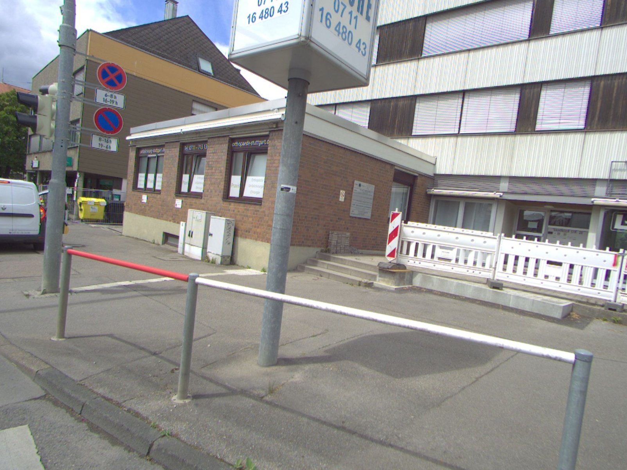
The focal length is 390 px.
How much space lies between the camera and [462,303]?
24.8 ft

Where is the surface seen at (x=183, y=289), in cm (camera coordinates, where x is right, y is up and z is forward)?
(-239, -96, 719)

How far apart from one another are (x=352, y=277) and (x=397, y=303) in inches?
82.2

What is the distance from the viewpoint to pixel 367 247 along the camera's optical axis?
1236 centimetres

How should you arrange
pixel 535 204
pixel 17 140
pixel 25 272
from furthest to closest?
pixel 17 140 → pixel 535 204 → pixel 25 272

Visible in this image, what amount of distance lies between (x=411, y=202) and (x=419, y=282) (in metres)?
5.77

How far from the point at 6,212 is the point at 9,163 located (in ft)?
114

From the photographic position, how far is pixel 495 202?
522 inches

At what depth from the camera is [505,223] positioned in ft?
43.8

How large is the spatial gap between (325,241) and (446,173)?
6213 mm

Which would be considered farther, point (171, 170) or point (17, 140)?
point (17, 140)

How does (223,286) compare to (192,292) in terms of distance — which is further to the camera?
(223,286)

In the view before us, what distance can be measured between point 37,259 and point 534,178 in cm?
1433

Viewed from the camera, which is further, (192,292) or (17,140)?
(17,140)

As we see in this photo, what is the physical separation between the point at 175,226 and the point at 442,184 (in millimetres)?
9919

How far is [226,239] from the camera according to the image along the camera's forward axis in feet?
35.6

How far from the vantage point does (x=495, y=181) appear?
525 inches

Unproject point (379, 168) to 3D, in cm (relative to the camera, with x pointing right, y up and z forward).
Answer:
(212, 205, 1234)

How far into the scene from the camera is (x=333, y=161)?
1090 centimetres

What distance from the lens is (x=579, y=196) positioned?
11.4 meters

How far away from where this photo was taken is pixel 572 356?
484 centimetres

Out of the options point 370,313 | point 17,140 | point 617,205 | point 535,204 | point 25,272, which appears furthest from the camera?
point 17,140

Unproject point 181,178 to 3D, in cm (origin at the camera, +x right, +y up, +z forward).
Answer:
(-472, 193, 1412)
